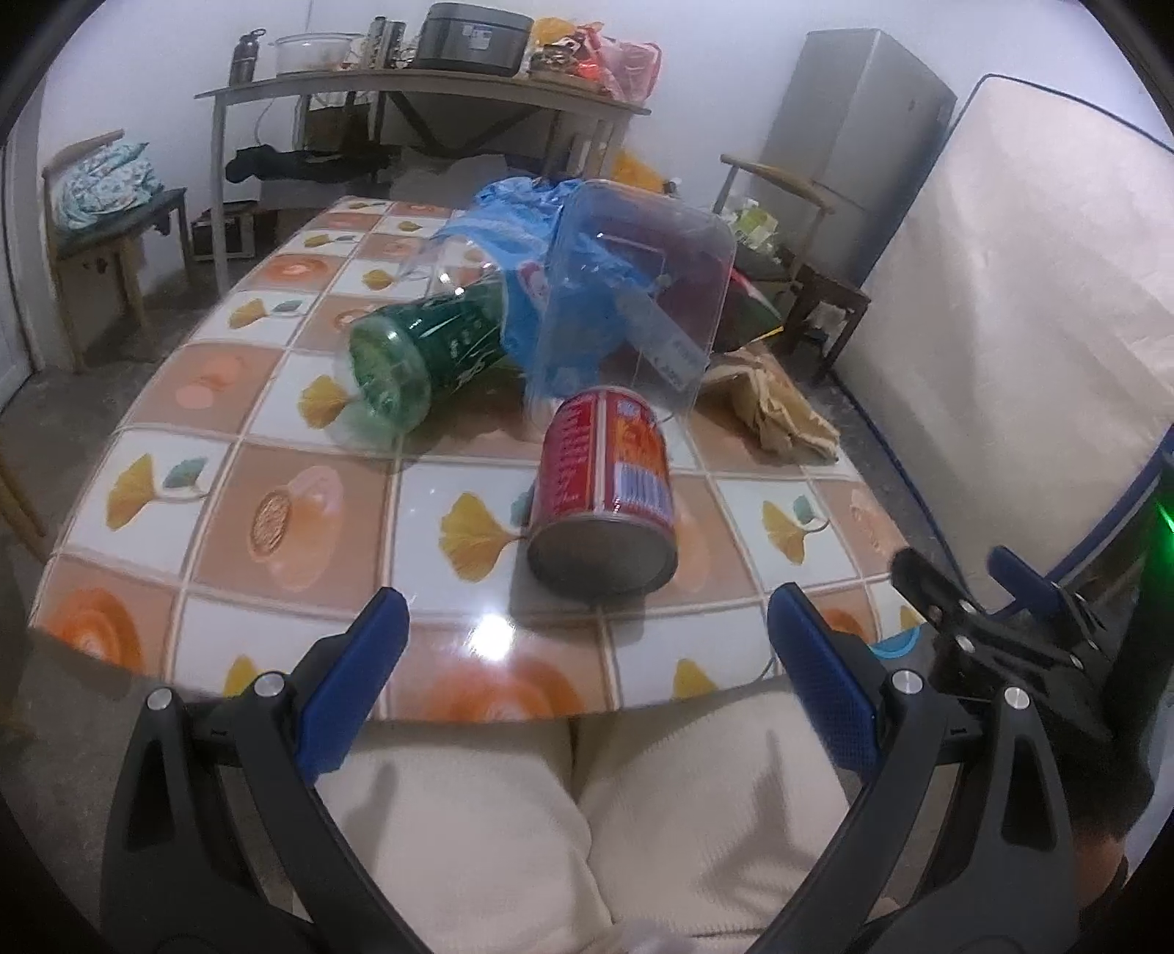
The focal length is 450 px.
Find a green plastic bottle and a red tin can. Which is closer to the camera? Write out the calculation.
Green plastic bottle: pixel (426, 353), depth ≈ 21.8 cm
Red tin can: pixel (606, 492), depth ≈ 17.3 cm
Compare the depths: 17.3 < 21.8
Closer to the camera: red tin can
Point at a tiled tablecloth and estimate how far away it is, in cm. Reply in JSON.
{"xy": [294, 507], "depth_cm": 19.1}
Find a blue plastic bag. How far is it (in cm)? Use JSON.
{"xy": [529, 243], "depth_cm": 22.9}
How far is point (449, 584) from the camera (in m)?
0.195
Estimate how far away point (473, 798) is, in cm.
15.3
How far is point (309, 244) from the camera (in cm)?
40.0
